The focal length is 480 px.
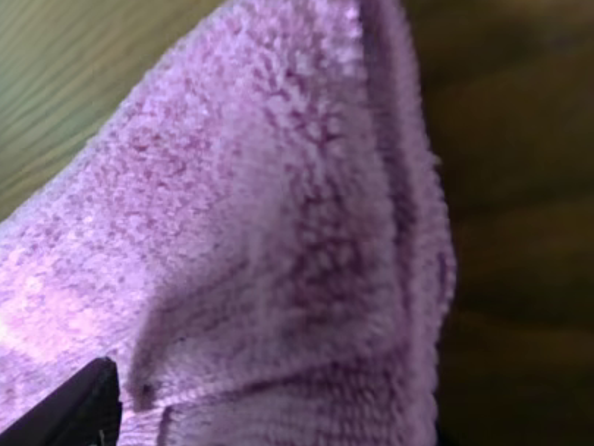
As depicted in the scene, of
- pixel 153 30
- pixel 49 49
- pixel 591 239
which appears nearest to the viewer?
pixel 591 239

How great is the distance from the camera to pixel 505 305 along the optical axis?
0.087 m

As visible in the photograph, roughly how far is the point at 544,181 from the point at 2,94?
20.7 centimetres

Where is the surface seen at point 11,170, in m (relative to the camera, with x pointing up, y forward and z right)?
(0.022, 0.185, -0.120)

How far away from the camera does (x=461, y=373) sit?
0.296ft

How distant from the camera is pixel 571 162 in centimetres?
8.3

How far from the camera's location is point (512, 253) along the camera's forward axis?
0.285 ft

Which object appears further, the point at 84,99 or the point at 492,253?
the point at 84,99

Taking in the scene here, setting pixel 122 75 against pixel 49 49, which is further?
pixel 49 49

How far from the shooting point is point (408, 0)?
9.8 centimetres

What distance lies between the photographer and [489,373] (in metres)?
0.088

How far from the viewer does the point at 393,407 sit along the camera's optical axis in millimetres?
75

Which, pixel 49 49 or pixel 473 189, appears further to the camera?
pixel 49 49

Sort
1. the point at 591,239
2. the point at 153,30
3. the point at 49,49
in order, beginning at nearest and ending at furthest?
the point at 591,239
the point at 153,30
the point at 49,49

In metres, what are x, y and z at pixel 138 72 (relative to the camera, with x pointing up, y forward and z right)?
(0.047, 0.142, -0.049)

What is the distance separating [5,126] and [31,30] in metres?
0.042

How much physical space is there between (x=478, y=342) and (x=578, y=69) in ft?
0.157

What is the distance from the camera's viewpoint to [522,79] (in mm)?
87

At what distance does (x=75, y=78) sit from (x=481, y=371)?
15.4 centimetres

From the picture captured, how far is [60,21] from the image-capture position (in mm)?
169

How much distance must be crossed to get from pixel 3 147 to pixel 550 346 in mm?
205

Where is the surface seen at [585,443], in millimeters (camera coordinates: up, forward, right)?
(-34, 80, 44)
